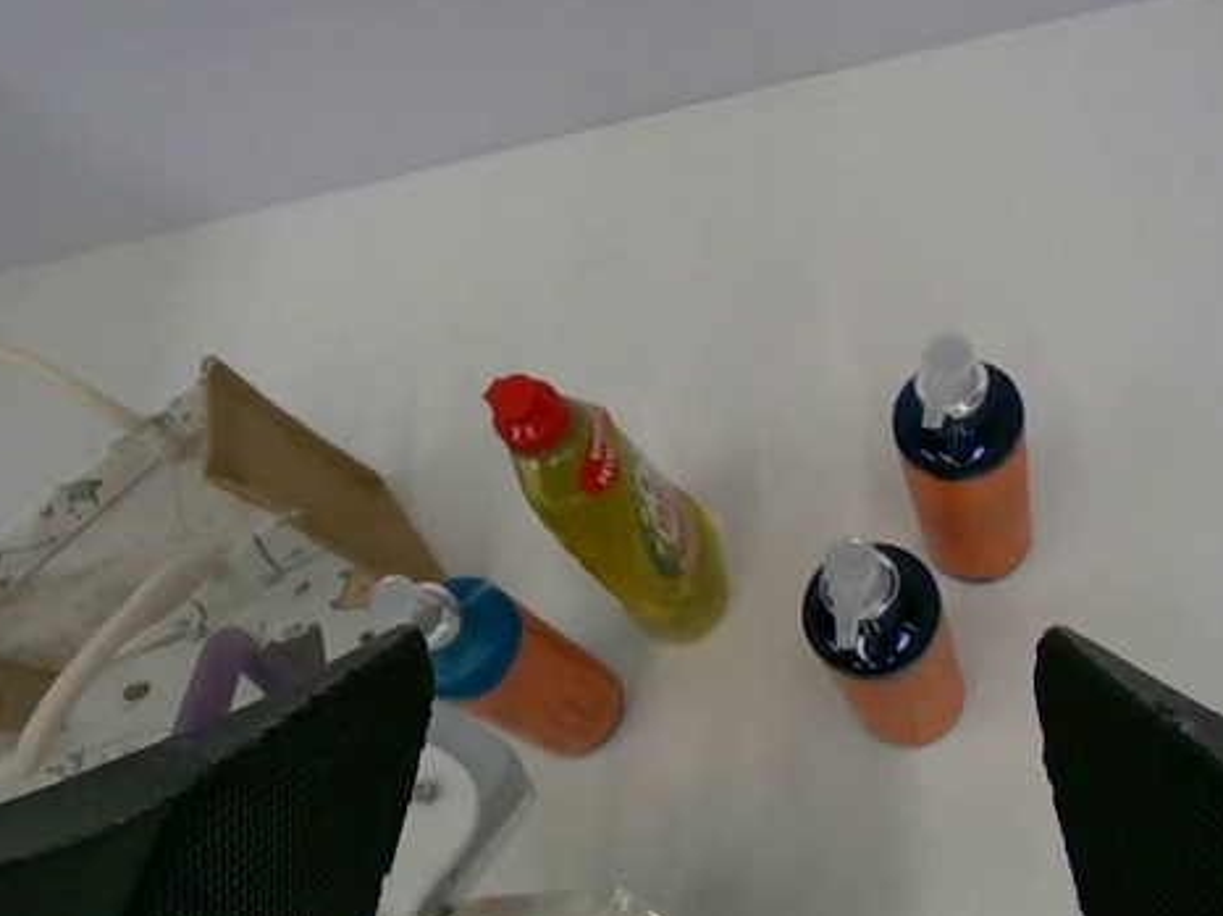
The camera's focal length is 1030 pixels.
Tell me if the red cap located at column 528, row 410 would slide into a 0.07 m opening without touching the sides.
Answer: yes
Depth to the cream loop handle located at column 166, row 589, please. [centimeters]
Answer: Approximately 47 cm.
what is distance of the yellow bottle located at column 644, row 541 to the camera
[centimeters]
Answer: Close to 48 cm.
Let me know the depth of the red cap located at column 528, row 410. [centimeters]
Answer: 40 cm from the camera.
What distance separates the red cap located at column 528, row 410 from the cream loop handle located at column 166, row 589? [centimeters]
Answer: My estimate is 21 cm.
